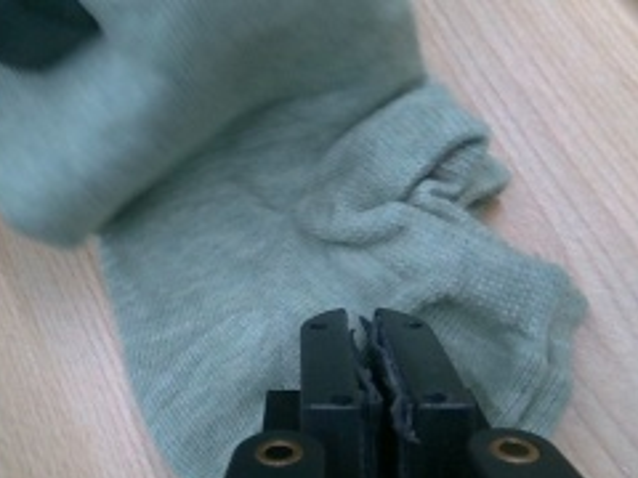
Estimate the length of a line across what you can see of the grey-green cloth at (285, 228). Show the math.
True size ≈ 8.3 cm
Edge pixels: (118, 323), (475, 122)
Size in the image = √((475 - 118)² + (323 - 122)²) = 410 px
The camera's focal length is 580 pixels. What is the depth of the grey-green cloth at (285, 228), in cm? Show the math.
Depth = focal length × true size / size in the image = 580 × 8.3 / 410 = 11.7 cm
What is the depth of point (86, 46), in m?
0.097
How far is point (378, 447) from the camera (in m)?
0.073
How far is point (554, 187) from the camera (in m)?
0.120
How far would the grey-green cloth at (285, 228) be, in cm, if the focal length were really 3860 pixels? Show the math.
Depth = focal length × true size / size in the image = 3860 × 8.3 / 410 = 78.1 cm
